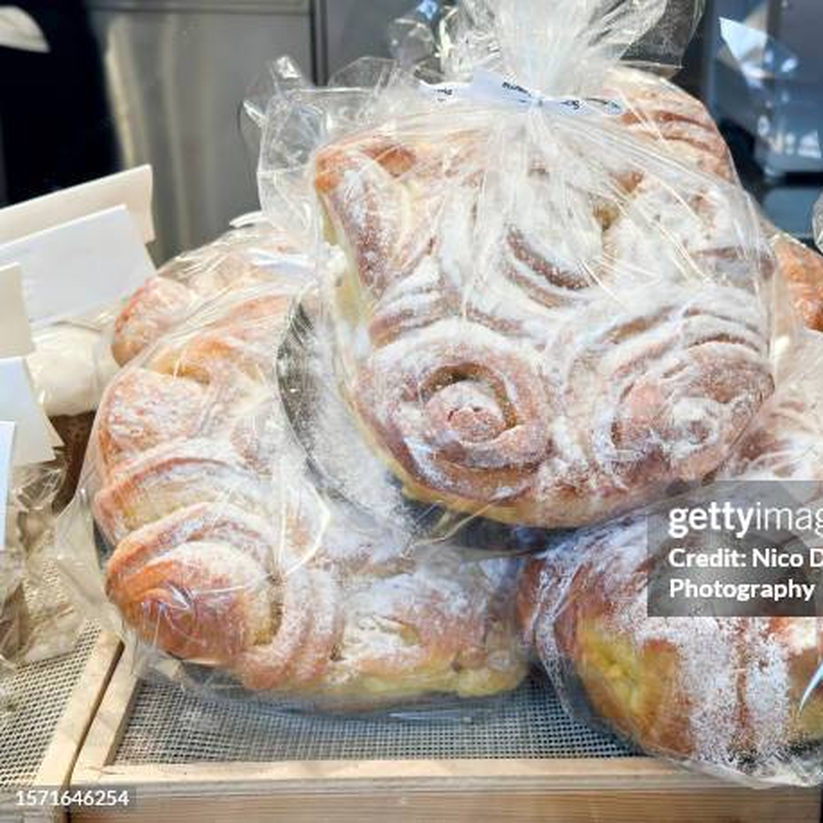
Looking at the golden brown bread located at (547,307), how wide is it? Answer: About 219 mm.
